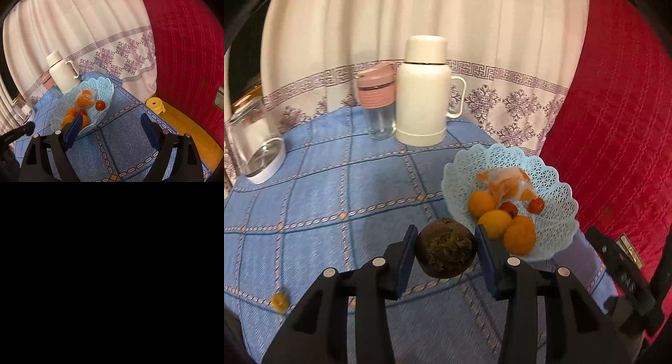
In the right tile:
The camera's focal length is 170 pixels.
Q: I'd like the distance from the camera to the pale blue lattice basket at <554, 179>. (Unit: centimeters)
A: around 26.2cm
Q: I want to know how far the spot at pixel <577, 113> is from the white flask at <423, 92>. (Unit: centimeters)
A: around 93.6cm
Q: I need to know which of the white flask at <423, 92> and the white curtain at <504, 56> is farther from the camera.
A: the white curtain
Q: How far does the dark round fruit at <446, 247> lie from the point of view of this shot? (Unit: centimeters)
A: around 10.1cm
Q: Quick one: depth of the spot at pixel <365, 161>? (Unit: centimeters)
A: around 31.2cm
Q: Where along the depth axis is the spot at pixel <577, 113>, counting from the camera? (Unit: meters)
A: around 0.722m
